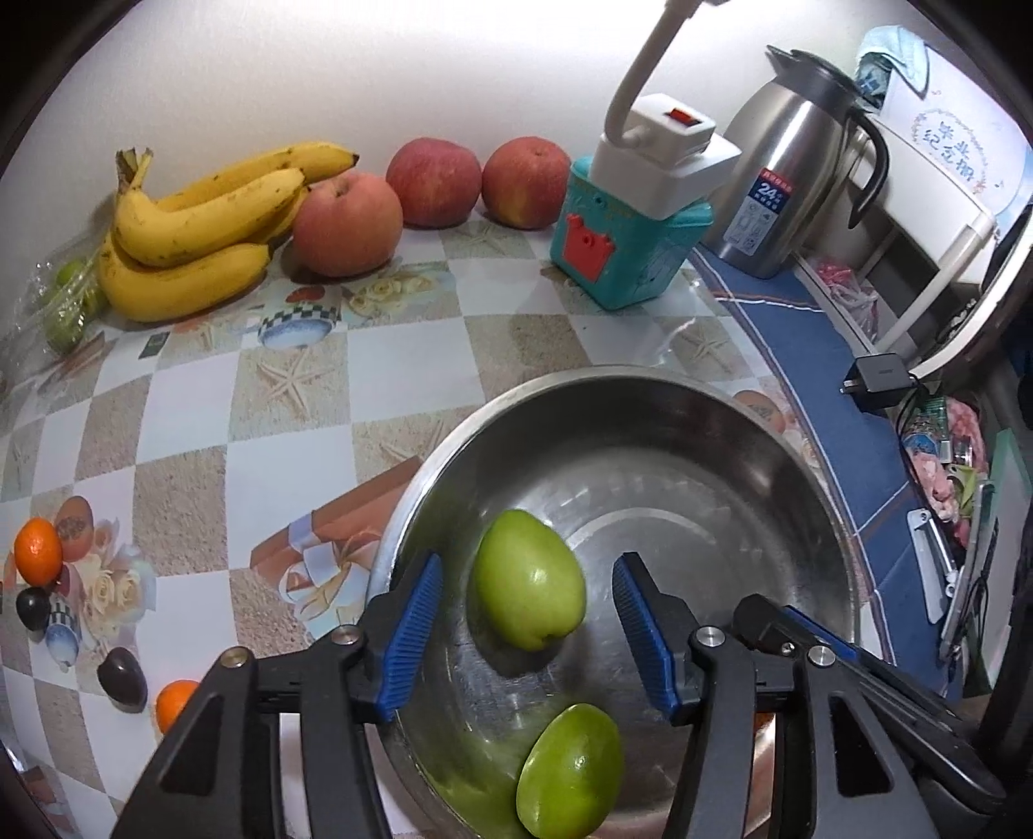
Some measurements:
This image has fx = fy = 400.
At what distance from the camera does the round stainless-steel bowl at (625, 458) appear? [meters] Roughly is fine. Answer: 0.19 m
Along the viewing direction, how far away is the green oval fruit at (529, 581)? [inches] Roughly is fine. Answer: 5 in
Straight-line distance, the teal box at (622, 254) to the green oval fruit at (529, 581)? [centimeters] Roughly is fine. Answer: 19 cm
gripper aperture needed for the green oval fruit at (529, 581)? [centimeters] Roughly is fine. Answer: 4 cm
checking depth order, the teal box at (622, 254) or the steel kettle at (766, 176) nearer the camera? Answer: the teal box
